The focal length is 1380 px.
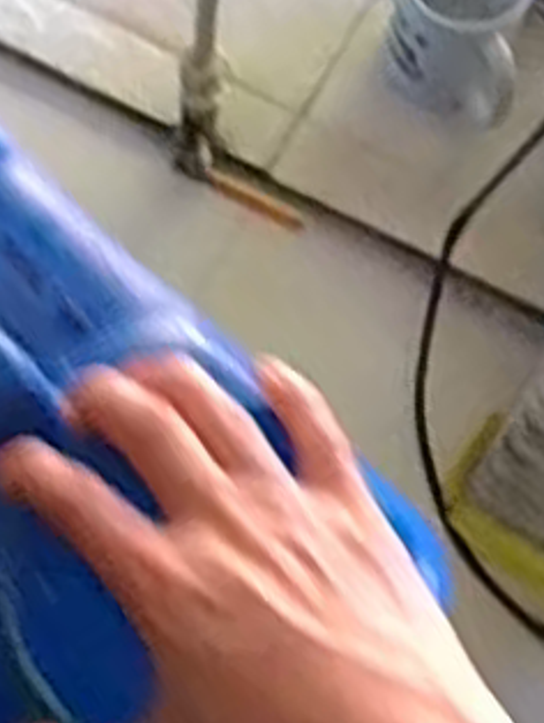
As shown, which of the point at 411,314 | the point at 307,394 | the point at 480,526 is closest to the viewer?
the point at 307,394

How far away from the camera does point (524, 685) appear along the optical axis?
0.853 m

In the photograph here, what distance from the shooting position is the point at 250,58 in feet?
3.018

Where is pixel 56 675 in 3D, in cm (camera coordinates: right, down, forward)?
(-6.4, 9.4, 40.9)

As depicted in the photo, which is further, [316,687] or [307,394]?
[307,394]

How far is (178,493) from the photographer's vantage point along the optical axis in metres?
0.385

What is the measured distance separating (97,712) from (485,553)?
47.1cm

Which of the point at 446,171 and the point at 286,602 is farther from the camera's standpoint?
the point at 446,171

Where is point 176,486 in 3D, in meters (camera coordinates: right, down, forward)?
(-0.027, 0.035, 0.386)

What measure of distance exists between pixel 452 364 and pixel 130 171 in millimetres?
251

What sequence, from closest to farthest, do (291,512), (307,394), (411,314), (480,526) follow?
(291,512), (307,394), (480,526), (411,314)

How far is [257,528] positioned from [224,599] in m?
0.025

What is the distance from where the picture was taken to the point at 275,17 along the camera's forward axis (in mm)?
953

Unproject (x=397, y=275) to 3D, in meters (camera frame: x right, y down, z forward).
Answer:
(0.084, -0.058, 0.927)

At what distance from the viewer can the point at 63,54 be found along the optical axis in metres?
0.923

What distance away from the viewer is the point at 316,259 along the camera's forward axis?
934mm

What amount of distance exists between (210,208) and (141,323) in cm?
44.8

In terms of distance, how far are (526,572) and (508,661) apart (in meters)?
0.064

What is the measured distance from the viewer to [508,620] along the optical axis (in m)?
0.854

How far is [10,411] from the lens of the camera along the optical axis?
450mm

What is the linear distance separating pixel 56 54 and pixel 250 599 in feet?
2.103

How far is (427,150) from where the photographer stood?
937mm

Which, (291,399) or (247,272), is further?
(247,272)
